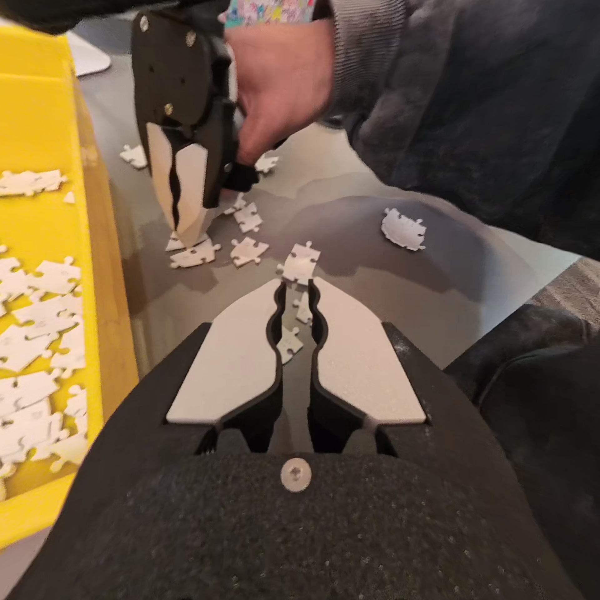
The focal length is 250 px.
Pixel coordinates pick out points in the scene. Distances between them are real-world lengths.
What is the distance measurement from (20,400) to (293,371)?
0.577 ft

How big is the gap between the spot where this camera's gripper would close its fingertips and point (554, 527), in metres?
0.223

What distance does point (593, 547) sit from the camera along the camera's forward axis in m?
0.141

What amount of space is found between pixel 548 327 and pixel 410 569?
0.446 meters

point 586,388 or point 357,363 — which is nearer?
point 357,363

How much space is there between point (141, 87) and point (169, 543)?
0.239 meters

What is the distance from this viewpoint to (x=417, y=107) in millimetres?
198

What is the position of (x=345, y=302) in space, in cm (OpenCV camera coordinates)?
(1.9, 0.1, 10.6)

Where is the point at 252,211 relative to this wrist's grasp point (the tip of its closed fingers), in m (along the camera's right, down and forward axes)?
(-0.051, -0.089, 0.135)

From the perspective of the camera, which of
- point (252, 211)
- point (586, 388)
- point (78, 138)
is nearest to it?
point (78, 138)

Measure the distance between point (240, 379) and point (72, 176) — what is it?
0.986 ft

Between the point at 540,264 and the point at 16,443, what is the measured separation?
0.564 metres

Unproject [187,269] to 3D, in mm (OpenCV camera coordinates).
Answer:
(-102, -28, 229)

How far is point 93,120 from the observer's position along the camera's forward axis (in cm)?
28.9

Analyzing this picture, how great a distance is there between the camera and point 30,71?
0.184 m

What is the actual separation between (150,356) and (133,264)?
0.282 ft

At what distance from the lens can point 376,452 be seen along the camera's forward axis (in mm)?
57

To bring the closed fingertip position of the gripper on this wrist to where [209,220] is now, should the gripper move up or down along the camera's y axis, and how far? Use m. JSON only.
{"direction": "up", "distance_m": 0.057}

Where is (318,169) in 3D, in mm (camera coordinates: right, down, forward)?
(25, -178, 345)

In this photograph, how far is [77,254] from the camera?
0.684 feet

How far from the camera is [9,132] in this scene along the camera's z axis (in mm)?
206

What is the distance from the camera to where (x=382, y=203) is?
341 millimetres

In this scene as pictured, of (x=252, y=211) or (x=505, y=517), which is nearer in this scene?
(x=505, y=517)

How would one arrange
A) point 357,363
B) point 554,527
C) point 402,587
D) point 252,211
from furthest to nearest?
point 252,211, point 554,527, point 357,363, point 402,587

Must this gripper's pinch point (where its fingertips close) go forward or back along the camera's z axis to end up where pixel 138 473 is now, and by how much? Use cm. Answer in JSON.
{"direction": "back", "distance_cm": 9.0}

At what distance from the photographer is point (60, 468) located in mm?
145
